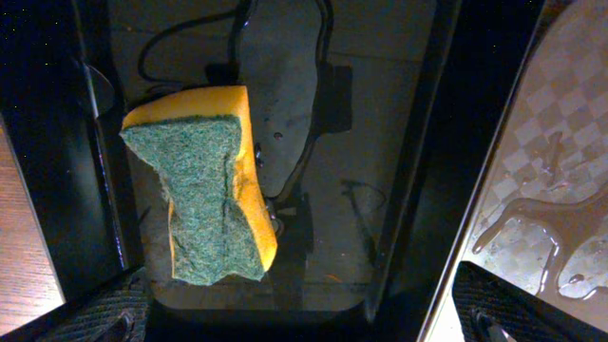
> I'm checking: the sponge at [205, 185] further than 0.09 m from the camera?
yes
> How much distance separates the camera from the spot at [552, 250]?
0.211 m
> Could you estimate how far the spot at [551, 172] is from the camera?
0.183 m
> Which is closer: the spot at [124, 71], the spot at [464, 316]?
the spot at [464, 316]
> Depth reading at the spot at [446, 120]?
0.155 m
